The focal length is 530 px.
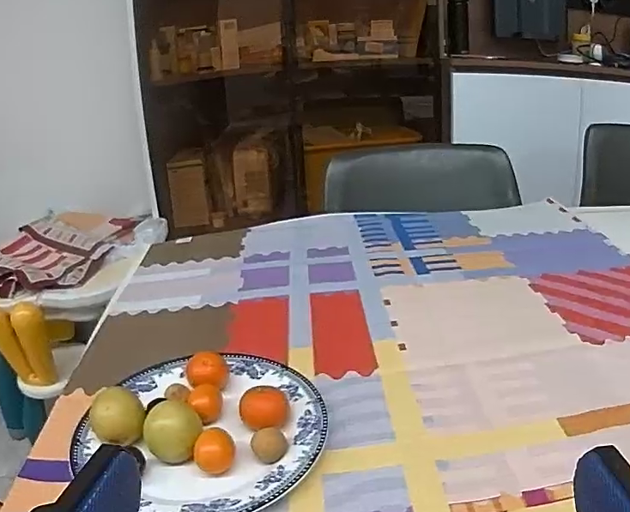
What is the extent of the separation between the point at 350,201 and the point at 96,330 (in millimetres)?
502

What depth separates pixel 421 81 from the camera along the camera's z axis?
1.470 meters

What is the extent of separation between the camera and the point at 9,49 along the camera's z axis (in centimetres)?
156.1

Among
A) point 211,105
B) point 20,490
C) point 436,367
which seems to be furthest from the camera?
point 211,105

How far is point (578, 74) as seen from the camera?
1.291 meters

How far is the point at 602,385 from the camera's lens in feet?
1.398

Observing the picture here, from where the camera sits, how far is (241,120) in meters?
1.488

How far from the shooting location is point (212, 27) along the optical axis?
4.559 ft

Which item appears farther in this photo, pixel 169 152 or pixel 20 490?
pixel 169 152

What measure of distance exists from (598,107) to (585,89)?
0.070 metres

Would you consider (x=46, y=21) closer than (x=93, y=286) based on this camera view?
No

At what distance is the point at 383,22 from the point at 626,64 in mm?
850

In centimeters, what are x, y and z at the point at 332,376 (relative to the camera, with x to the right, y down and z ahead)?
(1.6, 11.3, 48.8)

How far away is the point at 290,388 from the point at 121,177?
1.526m

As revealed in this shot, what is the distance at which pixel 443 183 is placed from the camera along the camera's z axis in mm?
940

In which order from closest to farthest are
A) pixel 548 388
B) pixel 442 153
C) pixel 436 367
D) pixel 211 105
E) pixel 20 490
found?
pixel 20 490, pixel 548 388, pixel 436 367, pixel 442 153, pixel 211 105

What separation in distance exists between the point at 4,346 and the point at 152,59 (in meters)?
0.887

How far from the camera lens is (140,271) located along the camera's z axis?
764 mm

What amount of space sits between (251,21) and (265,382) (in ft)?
3.942

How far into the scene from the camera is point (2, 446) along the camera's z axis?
143.1 cm

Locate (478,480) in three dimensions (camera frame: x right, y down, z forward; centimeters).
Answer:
(11.8, 16.3, 34.5)

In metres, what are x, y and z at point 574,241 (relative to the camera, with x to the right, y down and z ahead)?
(0.403, -0.028, 0.753)

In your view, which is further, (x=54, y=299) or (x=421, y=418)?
(x=54, y=299)
